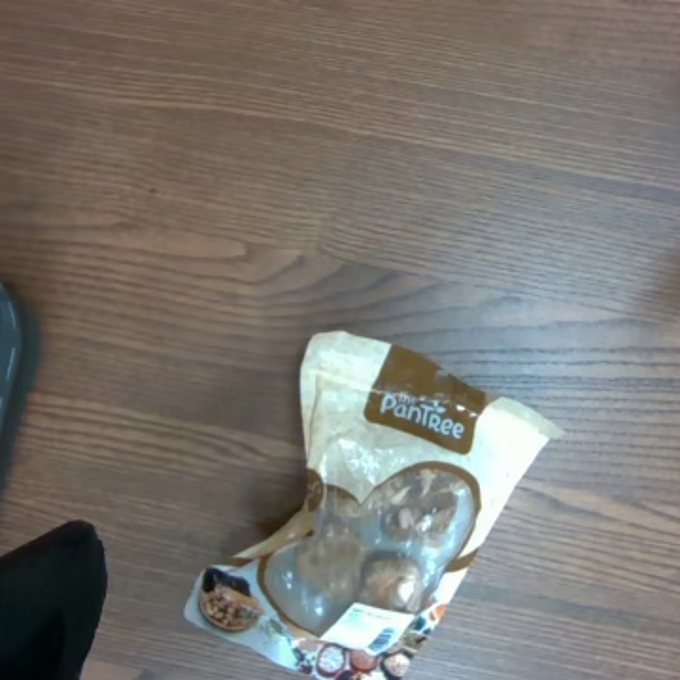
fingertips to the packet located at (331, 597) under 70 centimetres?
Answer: Yes.
